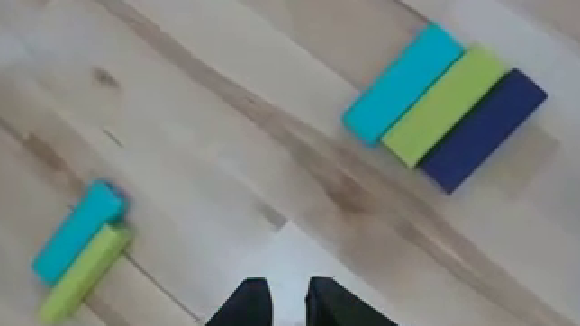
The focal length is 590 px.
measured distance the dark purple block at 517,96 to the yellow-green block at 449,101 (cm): 4
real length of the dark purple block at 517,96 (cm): 7
